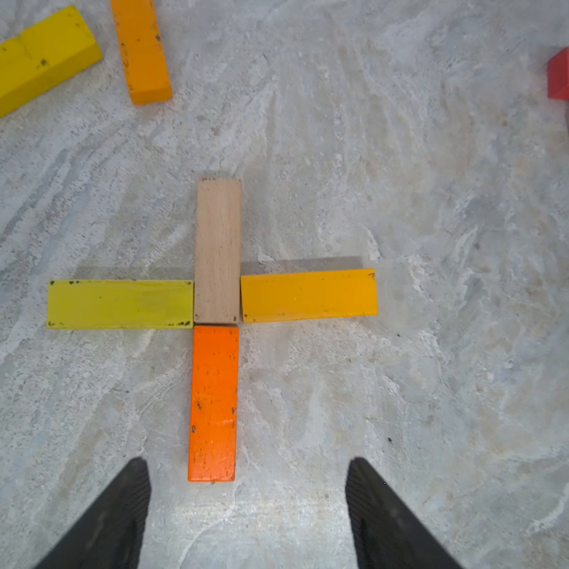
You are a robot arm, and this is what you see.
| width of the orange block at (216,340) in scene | 0.028 metres |
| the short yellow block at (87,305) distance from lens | 0.196 metres |
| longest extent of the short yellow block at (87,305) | 0.087 metres |
